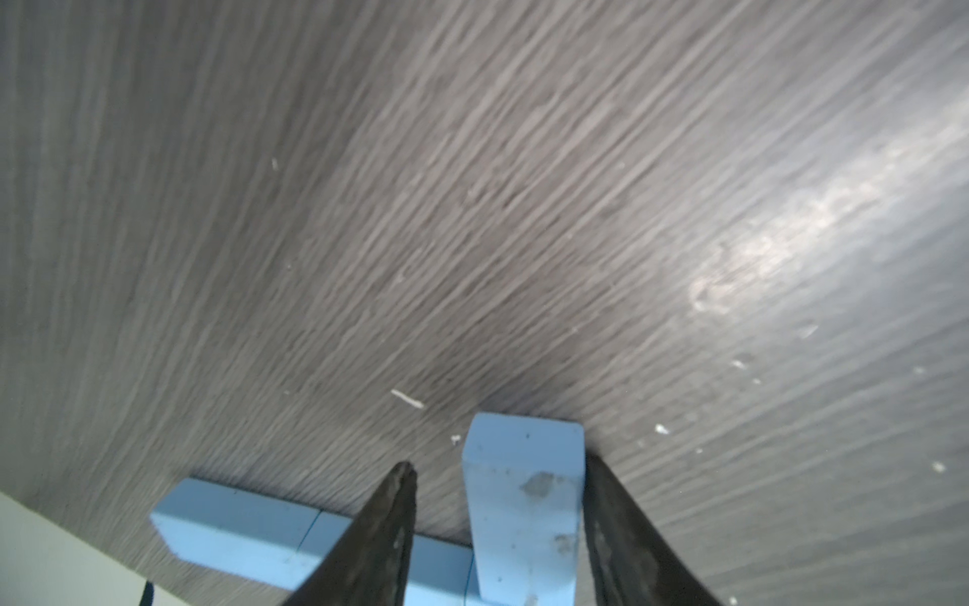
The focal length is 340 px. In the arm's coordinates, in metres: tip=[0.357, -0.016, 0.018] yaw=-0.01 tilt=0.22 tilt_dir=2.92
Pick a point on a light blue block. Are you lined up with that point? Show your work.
Light blue block: pixel (524, 504)
Where the gripper would land: (493, 483)
Gap right in the picture: about 0.009 m
Gap up in the picture: about 0.008 m (as if seen from straight overhead; perspective puts the point's pixel below the landing spot)
Picture right, in the arm's axes = (cos(yaw), sin(yaw)) = (cos(-0.01), sin(-0.01)) = (1.000, -0.010)
Picture up, in the arm's axes = (-sin(yaw), cos(yaw)) = (0.010, 1.000)
Move = gap right * picture right + gap up * picture up = 0.009 * (1.000, -0.010) + 0.008 * (0.010, 1.000) = (0.009, 0.008) m
Goal = tip + move = (0.357, -0.016) + (0.009, 0.008) = (0.366, -0.008) m
Length of the move = sqrt(0.009^2 + 0.008^2) = 0.012 m
Lined up (within 0.02 m)? 0.012 < 0.02, so yes
